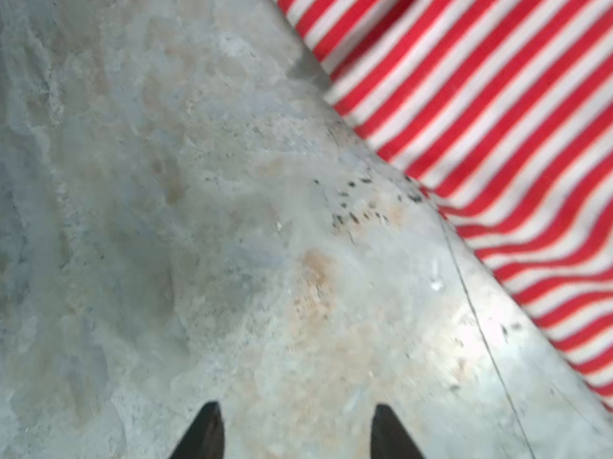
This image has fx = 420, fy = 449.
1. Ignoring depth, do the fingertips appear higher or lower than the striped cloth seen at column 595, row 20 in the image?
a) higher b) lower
b) lower
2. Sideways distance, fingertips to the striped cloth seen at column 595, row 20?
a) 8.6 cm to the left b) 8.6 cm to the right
b) 8.6 cm to the right
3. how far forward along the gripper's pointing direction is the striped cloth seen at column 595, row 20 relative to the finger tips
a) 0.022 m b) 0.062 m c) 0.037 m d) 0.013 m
b) 0.062 m
